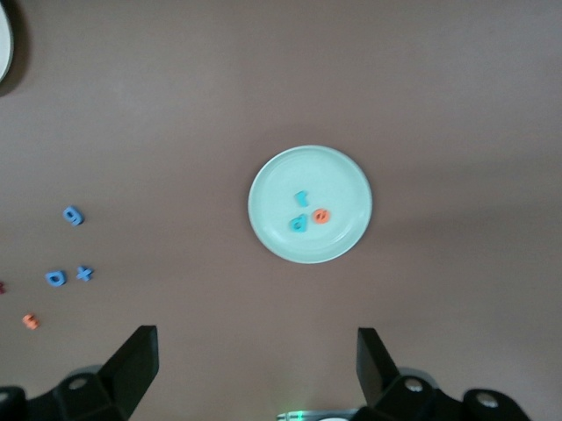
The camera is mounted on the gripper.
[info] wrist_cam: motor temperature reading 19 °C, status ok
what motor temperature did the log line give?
the log gave a motor temperature of 19 °C.

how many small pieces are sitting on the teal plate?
there are three small pieces on the teal plate.

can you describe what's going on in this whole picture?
a pale teal plate sits on a plain brownish-grey surface with some small colourful letter-like pieces on it, and more little pieces are scattered off to the left. black gripper fingers poke in along the bottom, and part of a white rounded object shows at the top left corner.

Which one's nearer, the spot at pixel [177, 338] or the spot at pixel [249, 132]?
spot at pixel [249, 132]

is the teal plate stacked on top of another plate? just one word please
no

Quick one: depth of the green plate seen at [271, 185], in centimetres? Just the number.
56.7

